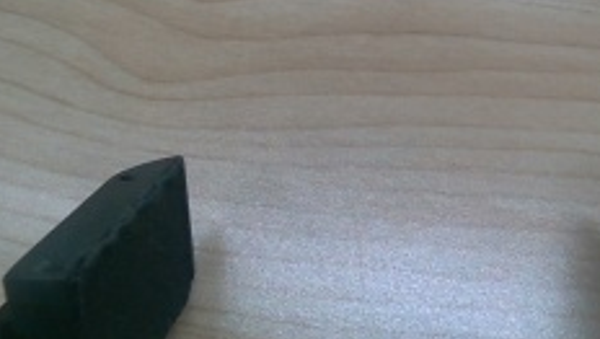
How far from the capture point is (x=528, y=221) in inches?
4.26

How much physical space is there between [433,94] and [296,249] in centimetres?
4.6

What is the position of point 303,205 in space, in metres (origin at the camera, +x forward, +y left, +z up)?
(0.114, -0.001, -0.007)

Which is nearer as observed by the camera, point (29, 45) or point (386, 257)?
point (386, 257)

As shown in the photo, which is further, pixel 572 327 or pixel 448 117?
pixel 448 117

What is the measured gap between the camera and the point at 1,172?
123 mm

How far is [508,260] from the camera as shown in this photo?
0.105m

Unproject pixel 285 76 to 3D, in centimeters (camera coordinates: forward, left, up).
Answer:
(12.8, 0.3, 2.1)

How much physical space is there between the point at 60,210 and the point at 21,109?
0.091 feet

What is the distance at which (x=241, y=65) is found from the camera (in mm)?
130

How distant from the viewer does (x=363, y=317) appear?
10.3cm

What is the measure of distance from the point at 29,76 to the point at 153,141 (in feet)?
0.116

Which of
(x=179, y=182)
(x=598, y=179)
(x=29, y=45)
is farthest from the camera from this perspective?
(x=29, y=45)

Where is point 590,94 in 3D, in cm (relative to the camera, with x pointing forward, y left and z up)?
(11.9, -6.5, 1.7)

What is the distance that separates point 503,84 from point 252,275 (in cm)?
6.9

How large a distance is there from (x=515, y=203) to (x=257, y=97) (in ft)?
0.196

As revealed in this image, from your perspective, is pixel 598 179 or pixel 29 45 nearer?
pixel 598 179

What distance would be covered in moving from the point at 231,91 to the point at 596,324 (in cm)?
8.8

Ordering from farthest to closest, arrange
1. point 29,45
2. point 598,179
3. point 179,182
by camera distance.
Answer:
1. point 29,45
2. point 598,179
3. point 179,182

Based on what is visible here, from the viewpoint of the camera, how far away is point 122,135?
4.91 inches

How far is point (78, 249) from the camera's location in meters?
0.067

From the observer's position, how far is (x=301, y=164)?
118mm

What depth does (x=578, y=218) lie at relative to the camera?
0.352 feet
